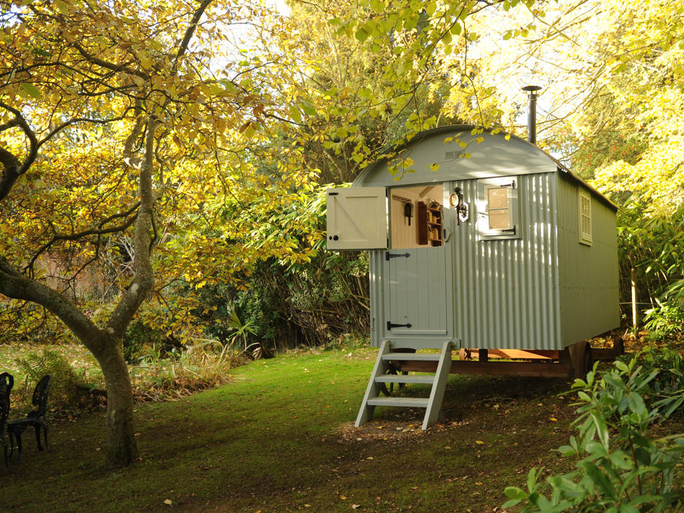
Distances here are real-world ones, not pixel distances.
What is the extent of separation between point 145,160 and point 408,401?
3866 millimetres

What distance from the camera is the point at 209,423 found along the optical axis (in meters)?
7.49

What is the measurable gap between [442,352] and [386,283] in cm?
117

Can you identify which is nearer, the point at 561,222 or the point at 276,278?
the point at 561,222

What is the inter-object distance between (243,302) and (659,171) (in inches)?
360

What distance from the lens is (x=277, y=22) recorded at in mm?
8587

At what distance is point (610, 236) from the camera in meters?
10.5

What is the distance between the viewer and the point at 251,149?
724 cm

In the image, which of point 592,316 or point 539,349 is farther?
point 592,316

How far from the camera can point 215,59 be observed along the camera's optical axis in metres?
8.92

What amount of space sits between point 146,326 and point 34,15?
741 cm

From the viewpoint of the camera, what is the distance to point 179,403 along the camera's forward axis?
8.96m

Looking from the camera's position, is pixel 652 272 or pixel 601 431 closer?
pixel 601 431

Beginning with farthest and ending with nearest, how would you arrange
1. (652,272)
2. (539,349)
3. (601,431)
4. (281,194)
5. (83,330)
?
(652,272) → (281,194) → (539,349) → (83,330) → (601,431)

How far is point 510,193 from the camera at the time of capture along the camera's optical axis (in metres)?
7.06

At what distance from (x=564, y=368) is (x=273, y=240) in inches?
156

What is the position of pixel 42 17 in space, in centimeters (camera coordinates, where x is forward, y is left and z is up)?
(486, 243, 194)

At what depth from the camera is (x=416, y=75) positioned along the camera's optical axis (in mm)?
5812

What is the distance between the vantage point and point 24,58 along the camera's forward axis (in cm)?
478

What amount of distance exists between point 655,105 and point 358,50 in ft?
23.5

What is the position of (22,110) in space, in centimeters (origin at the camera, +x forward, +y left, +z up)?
(742, 396, 181)

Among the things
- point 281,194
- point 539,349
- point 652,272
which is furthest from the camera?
point 652,272

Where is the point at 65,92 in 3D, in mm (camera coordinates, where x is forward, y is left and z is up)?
(5546, 2557, 1516)
